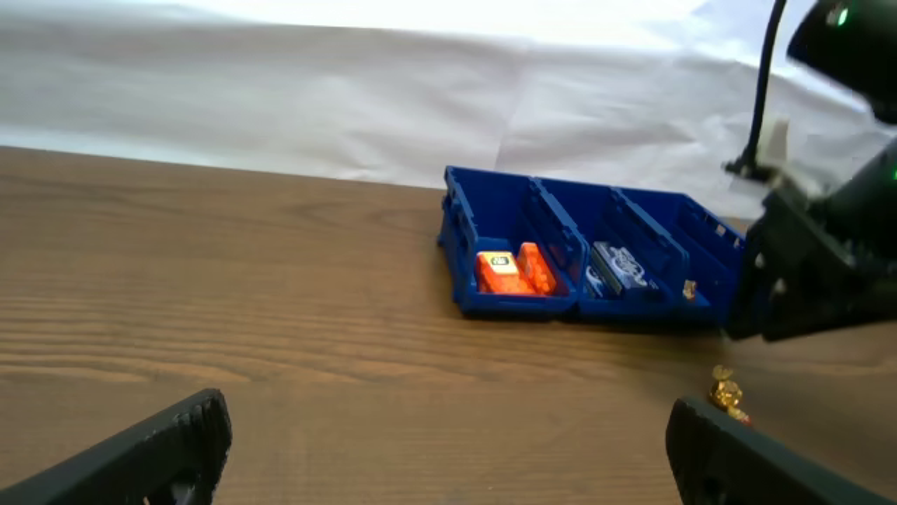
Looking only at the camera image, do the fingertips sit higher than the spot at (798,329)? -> no
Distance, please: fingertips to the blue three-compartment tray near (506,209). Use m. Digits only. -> 0.433
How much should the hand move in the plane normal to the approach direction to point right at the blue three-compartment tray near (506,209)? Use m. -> right by 0.049, down by 0.112
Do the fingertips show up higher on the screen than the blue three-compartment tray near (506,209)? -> no
